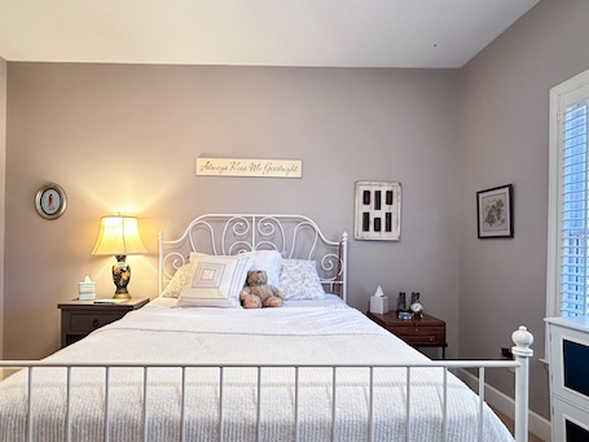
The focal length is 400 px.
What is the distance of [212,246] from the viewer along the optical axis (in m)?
3.39

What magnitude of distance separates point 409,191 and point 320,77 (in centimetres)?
124

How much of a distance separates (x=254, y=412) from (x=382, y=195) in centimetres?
262

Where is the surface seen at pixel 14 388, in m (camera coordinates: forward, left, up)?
(1.19, 0.91, -0.54)

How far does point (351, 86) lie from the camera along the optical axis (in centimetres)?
356

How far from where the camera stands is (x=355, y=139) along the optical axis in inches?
140

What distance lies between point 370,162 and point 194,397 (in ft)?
9.02

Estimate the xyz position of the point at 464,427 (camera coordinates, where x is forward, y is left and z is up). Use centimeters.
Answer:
(122, -52, -64)

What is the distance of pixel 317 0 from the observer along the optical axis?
264cm

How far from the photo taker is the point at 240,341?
172 centimetres

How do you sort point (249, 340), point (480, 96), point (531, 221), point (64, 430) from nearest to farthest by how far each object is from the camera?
point (64, 430) < point (249, 340) < point (531, 221) < point (480, 96)

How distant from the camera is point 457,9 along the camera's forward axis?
2804 millimetres

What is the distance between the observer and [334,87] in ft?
11.6

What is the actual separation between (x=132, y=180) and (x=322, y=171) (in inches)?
64.4

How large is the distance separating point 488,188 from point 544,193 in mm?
566

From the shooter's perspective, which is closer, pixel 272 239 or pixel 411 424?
pixel 411 424

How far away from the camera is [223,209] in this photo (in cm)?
341

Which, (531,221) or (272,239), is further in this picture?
(272,239)

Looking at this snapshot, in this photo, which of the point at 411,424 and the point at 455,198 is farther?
the point at 455,198

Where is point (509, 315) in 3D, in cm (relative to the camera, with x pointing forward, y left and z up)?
(287, -151, -68)

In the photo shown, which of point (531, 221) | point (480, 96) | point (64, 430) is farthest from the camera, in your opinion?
point (480, 96)

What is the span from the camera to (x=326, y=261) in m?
3.45

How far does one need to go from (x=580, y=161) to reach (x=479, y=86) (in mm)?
1259
